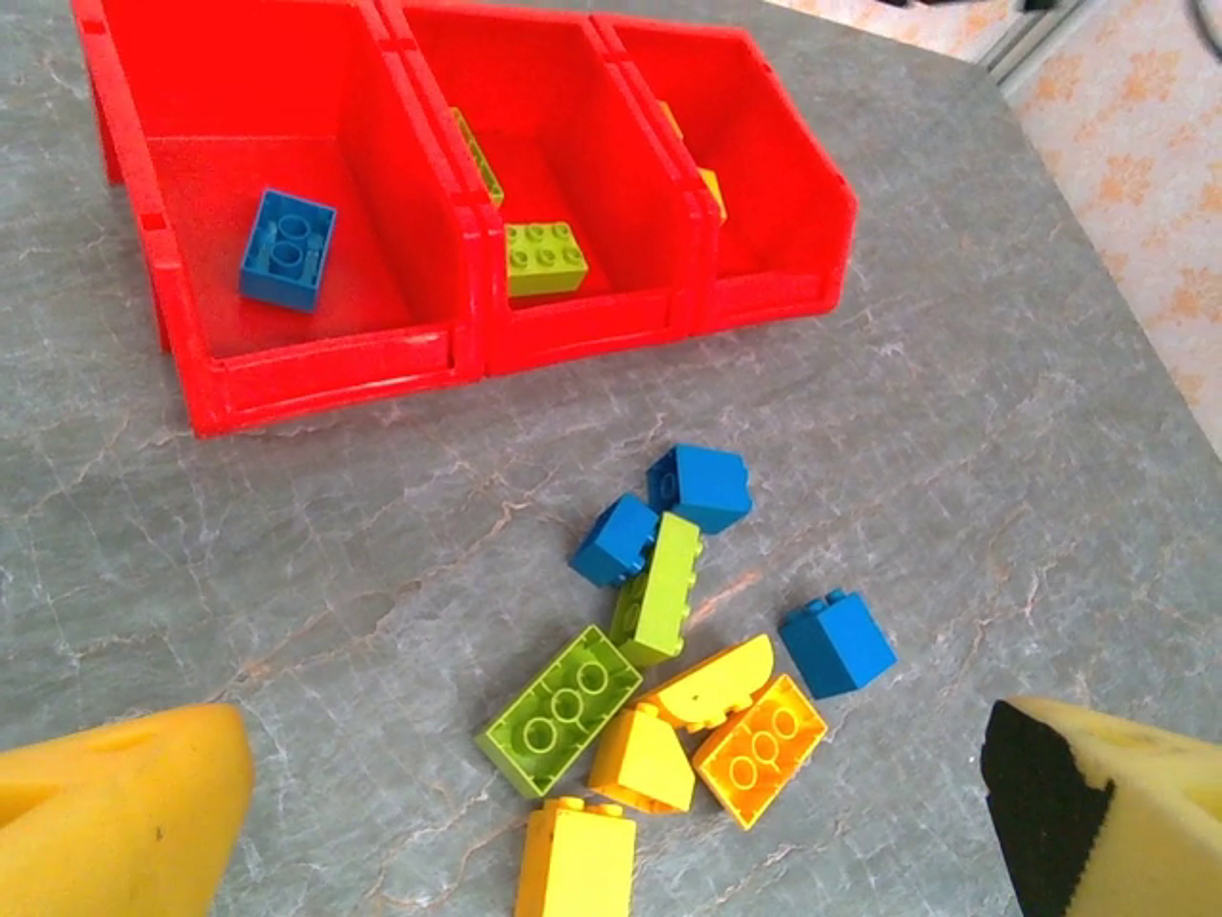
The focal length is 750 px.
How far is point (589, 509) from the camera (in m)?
0.364
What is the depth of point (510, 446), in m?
0.361
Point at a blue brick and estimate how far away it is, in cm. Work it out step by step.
Position in the image: (697, 482)
Edges: (650, 490), (747, 490)
Size in pixels = 747 − 650 = 97 px
True size ≈ 4.8 cm
Distance from the camera = focal length × true size / size in pixels = 750 × 4.8 / 97 = 37.1 cm
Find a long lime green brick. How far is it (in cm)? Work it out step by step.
Position in the image: (554, 721)
Edges: (503, 772), (621, 655)
Size in pixels = √((621 − 503)² + (772 − 655)²) = 166 px
True size ≈ 6.6 cm
Distance from the camera = focal length × true size / size in pixels = 750 × 6.6 / 166 = 29.8 cm
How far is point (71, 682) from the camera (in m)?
0.251
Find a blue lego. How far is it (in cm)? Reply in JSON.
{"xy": [291, 234], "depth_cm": 34.6}
